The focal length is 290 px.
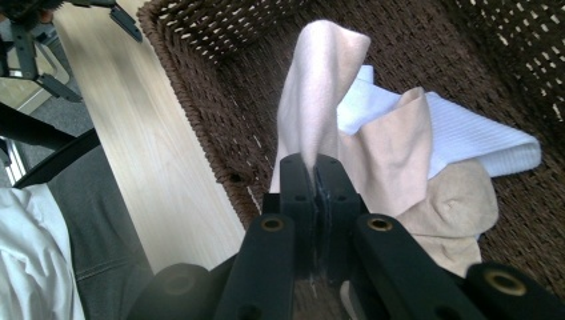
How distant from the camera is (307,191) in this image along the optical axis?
85 millimetres

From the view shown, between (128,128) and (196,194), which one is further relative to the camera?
(128,128)

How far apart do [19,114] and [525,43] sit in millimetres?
720

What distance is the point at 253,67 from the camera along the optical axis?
0.32m

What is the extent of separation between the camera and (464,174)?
238 mm

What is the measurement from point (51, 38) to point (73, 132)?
445 mm

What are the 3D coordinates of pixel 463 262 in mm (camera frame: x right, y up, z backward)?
(148, -84, -236)

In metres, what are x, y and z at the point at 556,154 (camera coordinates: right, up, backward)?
(0.238, 0.005, -0.249)

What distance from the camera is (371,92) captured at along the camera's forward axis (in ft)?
0.91

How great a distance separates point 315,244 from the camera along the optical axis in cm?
8.5

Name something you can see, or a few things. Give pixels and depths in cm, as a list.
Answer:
- white ribbed cloth (468, 134): 24.2 cm
- pale pink cloth (320, 80): 11.2 cm

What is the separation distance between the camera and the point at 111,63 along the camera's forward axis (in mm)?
369

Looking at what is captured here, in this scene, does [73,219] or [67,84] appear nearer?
[73,219]

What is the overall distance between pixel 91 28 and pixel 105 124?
5.43 inches

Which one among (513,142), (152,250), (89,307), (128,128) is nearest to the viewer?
(513,142)

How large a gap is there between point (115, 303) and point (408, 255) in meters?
0.47

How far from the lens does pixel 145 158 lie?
1.118 ft

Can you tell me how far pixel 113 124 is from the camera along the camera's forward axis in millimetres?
357
